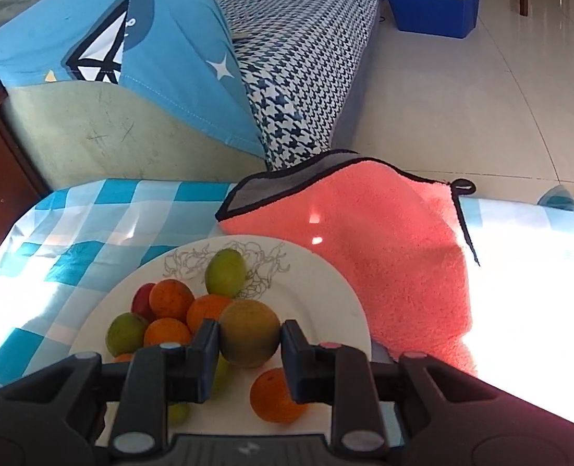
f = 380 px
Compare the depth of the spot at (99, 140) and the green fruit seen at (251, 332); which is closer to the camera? the green fruit seen at (251, 332)
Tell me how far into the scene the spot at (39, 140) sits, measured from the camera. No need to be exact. 414 mm
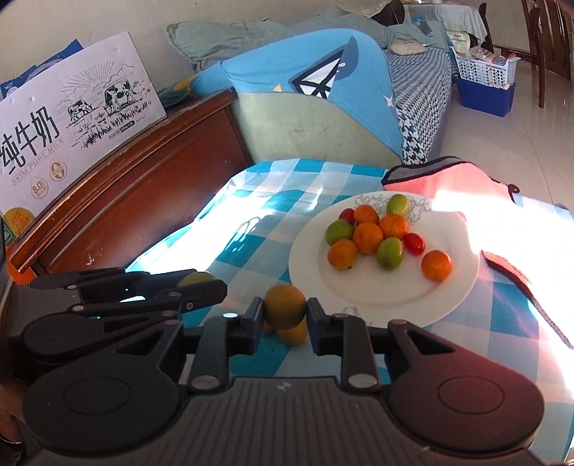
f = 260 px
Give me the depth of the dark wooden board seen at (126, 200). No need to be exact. 362 mm
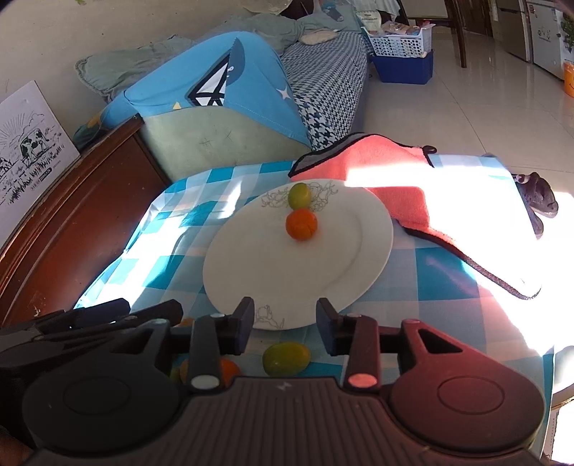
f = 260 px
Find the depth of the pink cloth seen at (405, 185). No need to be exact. 253 mm
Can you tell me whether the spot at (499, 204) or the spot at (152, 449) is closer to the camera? the spot at (152, 449)
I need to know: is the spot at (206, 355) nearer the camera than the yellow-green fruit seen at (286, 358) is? yes
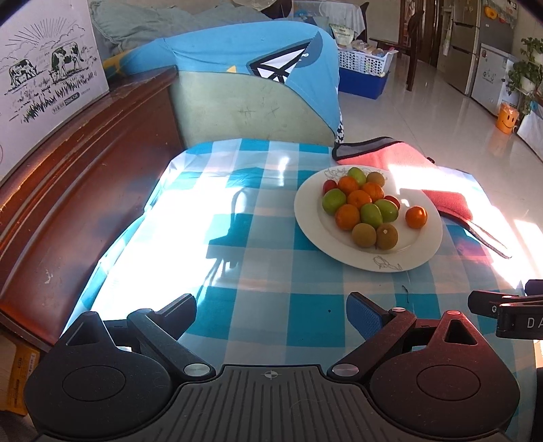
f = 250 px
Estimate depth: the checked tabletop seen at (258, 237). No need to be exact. 314 mm
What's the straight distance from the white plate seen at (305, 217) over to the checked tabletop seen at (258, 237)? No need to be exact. 64 mm
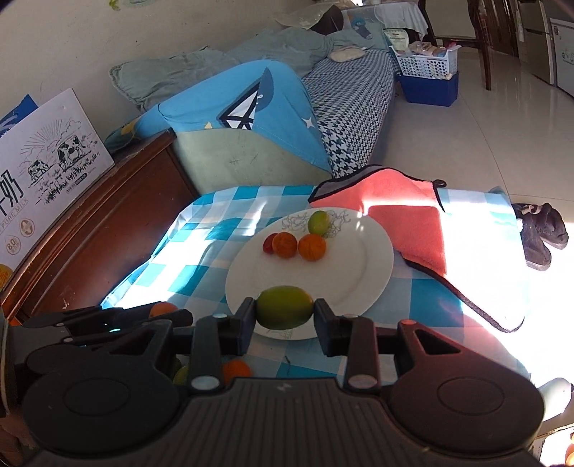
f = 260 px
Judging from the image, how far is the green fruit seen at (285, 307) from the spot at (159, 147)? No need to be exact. 492 mm
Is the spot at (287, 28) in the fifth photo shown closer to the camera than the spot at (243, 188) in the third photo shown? no
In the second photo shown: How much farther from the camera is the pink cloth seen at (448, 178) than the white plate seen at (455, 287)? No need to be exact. 98 mm
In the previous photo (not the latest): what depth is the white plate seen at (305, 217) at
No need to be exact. 315 mm
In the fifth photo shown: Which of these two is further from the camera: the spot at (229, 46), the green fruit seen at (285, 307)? the spot at (229, 46)
